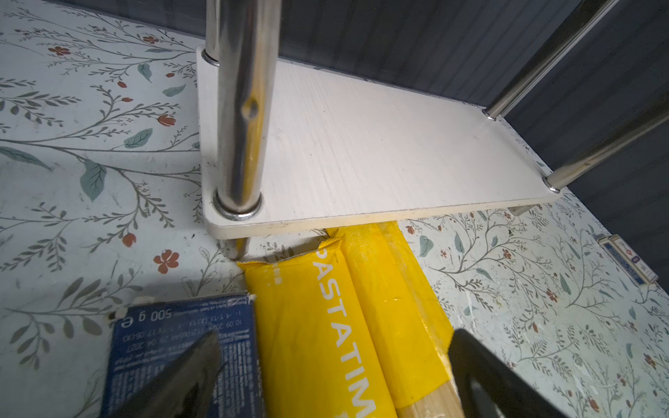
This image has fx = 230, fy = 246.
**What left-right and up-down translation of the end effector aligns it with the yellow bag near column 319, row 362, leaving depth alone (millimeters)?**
left 10 millimetres, down 65 millimetres

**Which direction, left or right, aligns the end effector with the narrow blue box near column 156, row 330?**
left

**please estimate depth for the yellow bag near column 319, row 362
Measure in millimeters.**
153 millimetres

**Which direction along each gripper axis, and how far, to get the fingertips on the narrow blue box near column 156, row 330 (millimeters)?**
left 97 millimetres, down 25 millimetres, forward 23 millimetres

